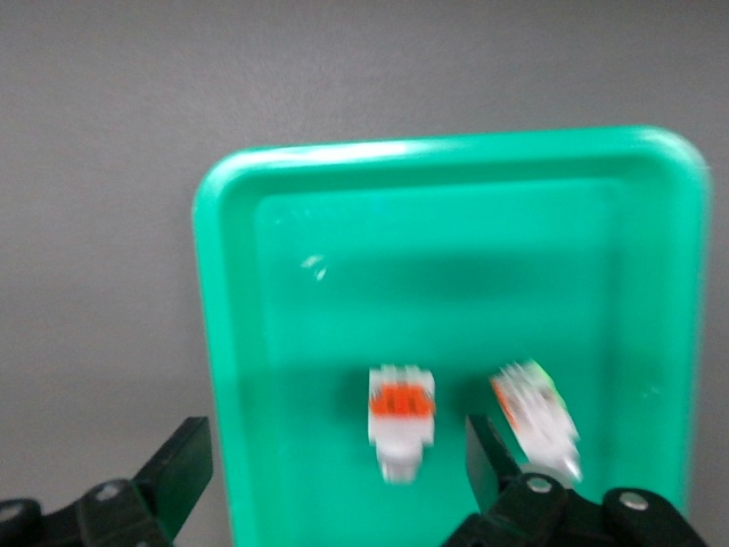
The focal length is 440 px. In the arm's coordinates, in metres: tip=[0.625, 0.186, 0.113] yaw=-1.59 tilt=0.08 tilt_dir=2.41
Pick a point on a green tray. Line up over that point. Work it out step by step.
Green tray: pixel (459, 256)
Spot straight below the gripper: (361, 351)
Gap right in the picture ≈ 0.060 m
Gap up in the picture ≈ 0.059 m
Picture right, in the arm's axes = (cos(yaw), sin(yaw)) = (cos(-1.59), sin(-1.59)) = (-0.019, -1.000)
Picture up, in the arm's axes = (-sin(yaw), cos(yaw)) = (1.000, -0.019)
Move = gap right × picture right + gap up × picture up = 0.060 × (-0.019, -1.000) + 0.059 × (1.000, -0.019) = (0.058, -0.061) m
Goal = tip + move = (0.625, 0.186) + (0.058, -0.061) = (0.683, 0.125) m
Length of the move = √(0.058² + (-0.061)²) = 0.084 m
Lined up to begin with (within 0.02 m)? 0.084 ≥ 0.02, so no
